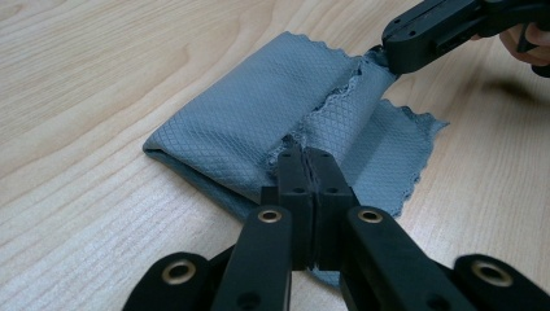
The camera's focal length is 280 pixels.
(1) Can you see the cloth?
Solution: yes
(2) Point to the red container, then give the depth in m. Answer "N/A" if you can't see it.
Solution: N/A
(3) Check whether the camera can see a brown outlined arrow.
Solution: no
